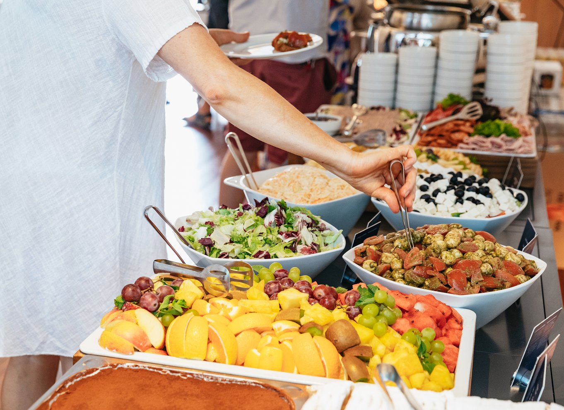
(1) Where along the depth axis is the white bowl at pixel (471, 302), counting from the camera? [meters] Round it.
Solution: Approx. 1.3 m
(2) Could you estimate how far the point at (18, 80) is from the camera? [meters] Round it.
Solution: Approx. 1.4 m
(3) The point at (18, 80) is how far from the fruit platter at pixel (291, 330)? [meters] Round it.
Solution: Approx. 0.6 m
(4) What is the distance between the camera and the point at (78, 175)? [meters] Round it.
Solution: Approx. 1.5 m
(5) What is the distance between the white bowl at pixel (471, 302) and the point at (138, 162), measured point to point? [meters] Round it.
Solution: Approx. 0.6 m
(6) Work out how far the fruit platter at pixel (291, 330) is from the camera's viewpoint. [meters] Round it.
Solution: Approx. 1.2 m
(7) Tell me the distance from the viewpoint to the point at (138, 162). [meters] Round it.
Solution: Approx. 1.6 m
